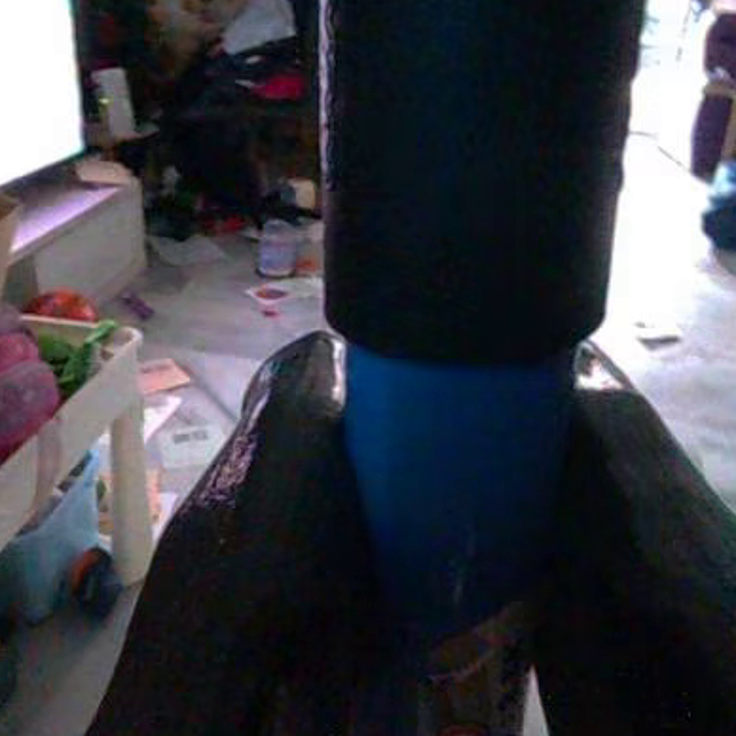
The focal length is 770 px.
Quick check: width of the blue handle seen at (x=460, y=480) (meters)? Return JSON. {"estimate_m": 0.016}
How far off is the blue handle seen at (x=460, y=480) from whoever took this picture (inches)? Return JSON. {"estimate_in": 2.5}
